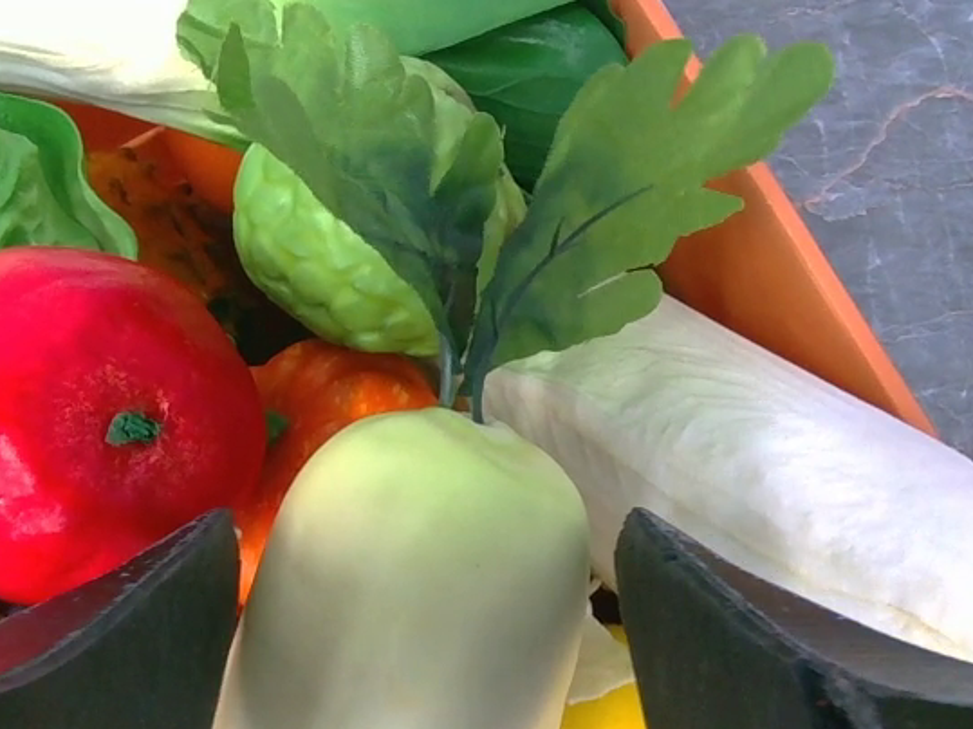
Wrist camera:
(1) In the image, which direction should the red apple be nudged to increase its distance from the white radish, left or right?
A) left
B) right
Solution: A) left
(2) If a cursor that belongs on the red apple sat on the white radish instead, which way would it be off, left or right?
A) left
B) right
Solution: B) right
